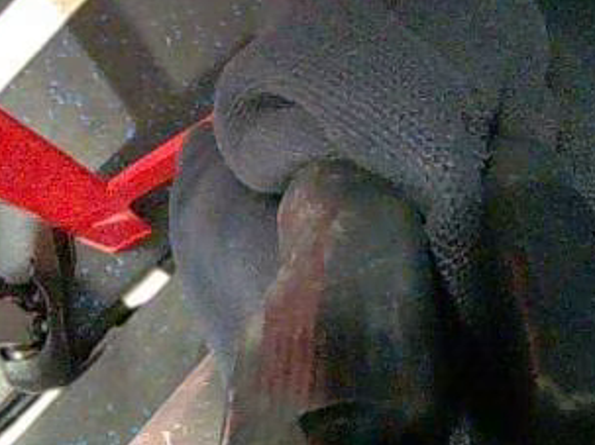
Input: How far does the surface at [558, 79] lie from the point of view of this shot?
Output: Roughly 4.7 inches.
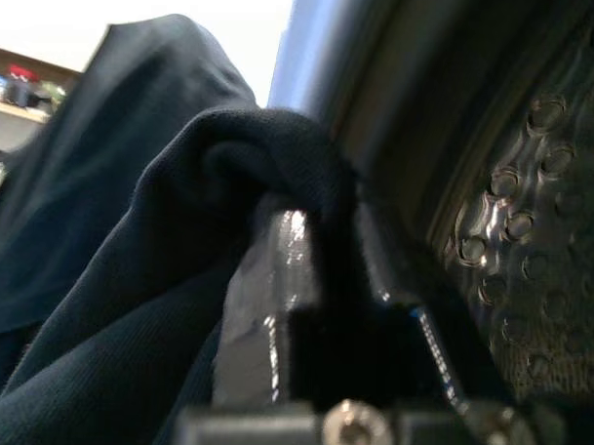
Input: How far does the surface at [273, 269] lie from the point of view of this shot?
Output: Roughly 2.4 inches.
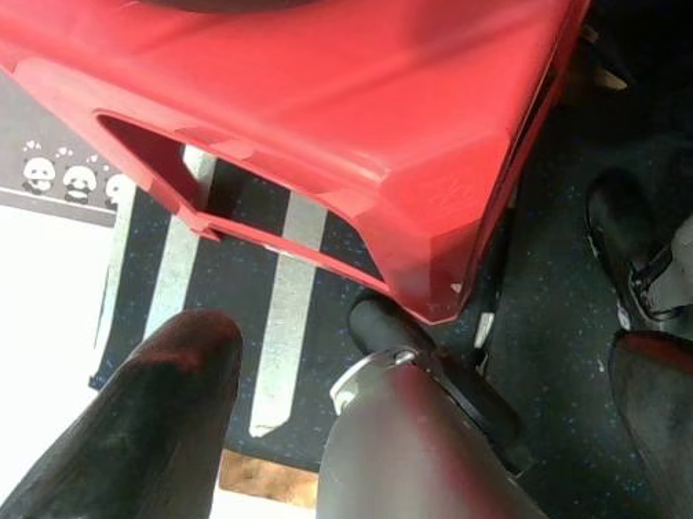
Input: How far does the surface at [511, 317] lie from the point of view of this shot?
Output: Roughly 24.6 inches.
